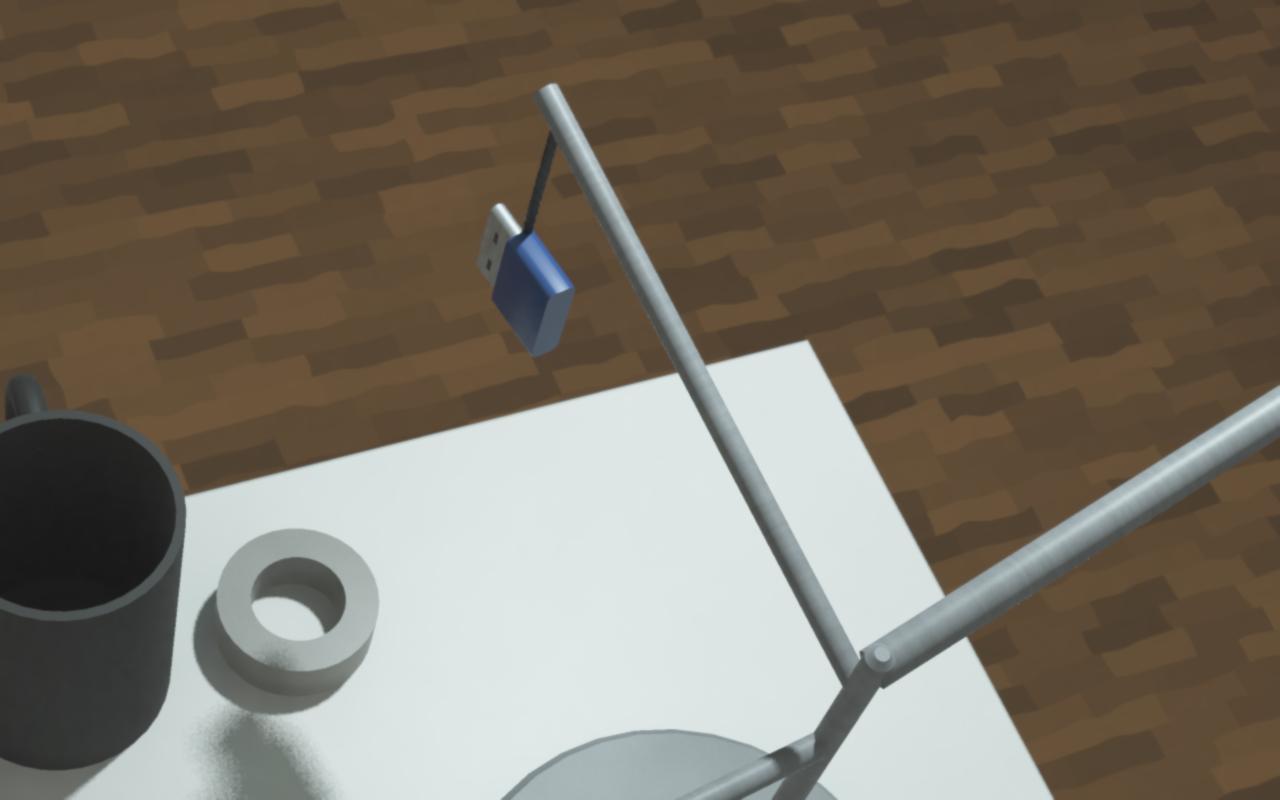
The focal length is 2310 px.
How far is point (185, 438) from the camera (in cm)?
182.2
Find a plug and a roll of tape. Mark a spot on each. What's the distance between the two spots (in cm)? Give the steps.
Plug: at (524, 282), depth ~ 65.4 cm
Roll of tape: at (276, 653), depth ~ 76.6 cm
Difference across the image ~ 14.7 cm
Depth difference = 76.6 - 65.4 = 11.2 cm
Total distance = sqrt(difference across the image**2 + depth difference**2) = sqrt(14.7**2 + 11.2**2) = 18.5 cm
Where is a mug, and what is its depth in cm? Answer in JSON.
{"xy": [83, 554], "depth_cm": 76.9}
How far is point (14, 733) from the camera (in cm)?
72.8
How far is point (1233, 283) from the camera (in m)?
2.151
